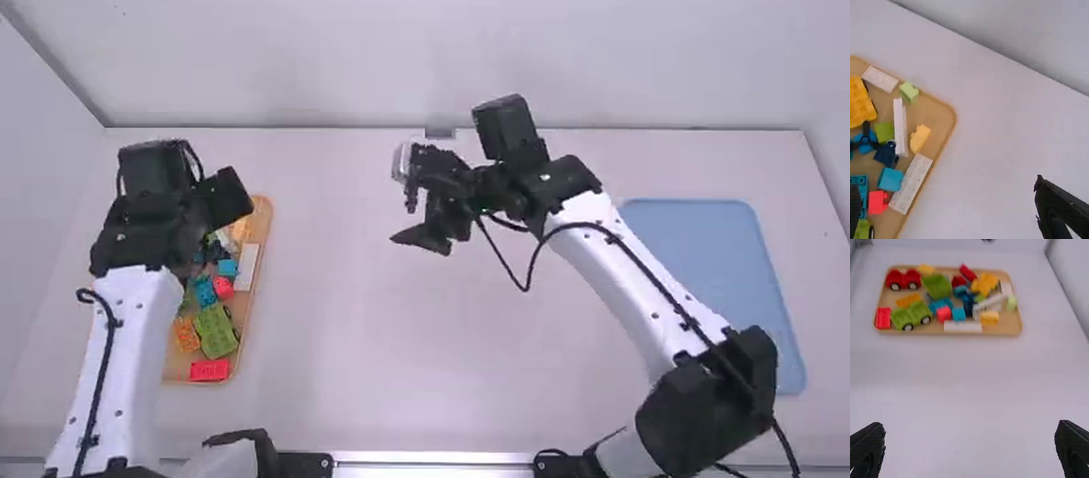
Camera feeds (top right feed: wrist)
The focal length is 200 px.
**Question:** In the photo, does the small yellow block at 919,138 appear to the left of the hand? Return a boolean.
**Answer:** True

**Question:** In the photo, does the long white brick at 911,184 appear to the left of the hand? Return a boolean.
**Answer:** True

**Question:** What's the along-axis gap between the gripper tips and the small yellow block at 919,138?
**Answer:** 21.2 centimeters

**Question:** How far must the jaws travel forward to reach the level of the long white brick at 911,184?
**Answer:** 17.3 centimeters

